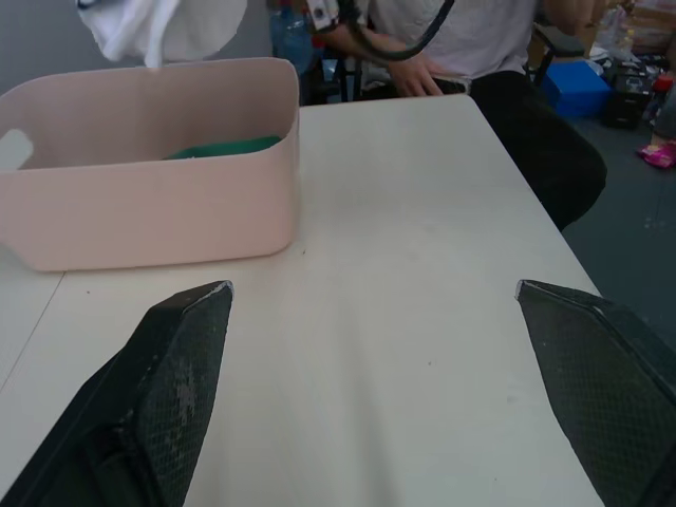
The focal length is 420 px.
Determine whether the spot at (x=655, y=363) is positioned farther from the camera than the spot at (x=411, y=438).
Answer:
no
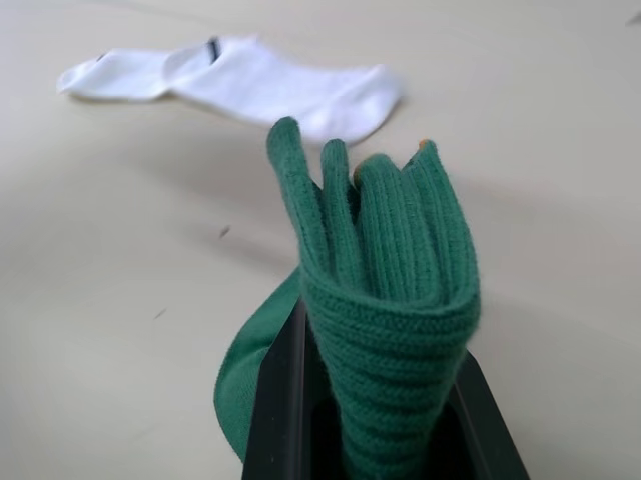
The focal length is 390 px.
Determine whether the green folds near (x=386, y=280) is positioned farther from the camera than the white socks near (x=240, y=84).
Answer:
no
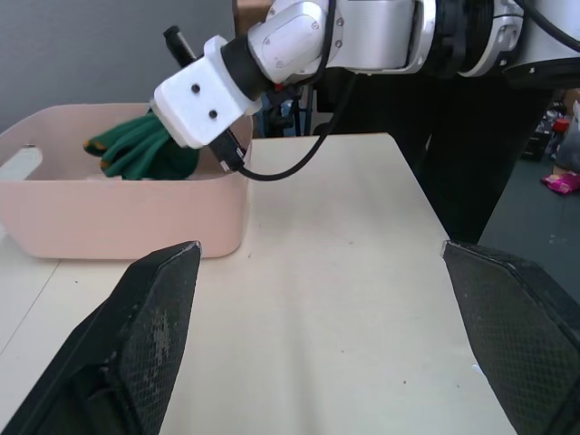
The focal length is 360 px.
Determine whether the green socks near (x=141, y=145) is positioned farther from the camera than the spot at (x=87, y=328).
Answer:
yes
